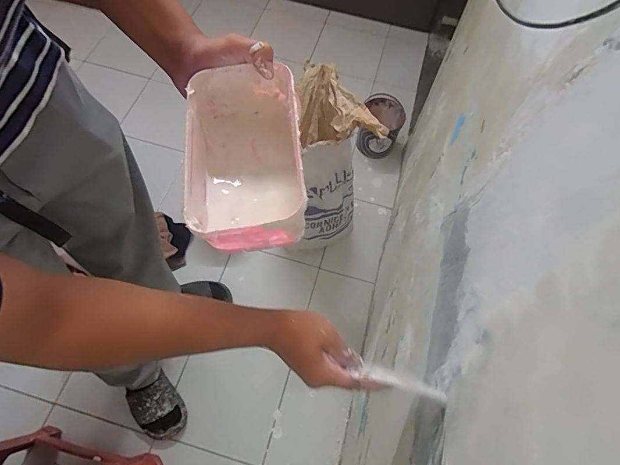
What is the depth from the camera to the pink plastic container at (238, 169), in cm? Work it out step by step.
Opposite edges: (235, 65), (248, 250)
Physical size parallel to the image plane ≈ 19.1 cm
Size in pixels = sqrt((248 - 235)^2 + (250 - 65)^2) = 185 px
Focal length ≈ 390 px
Distance = focal length * physical size / size in pixels = 390 * 19.1 / 185 = 40.3 cm
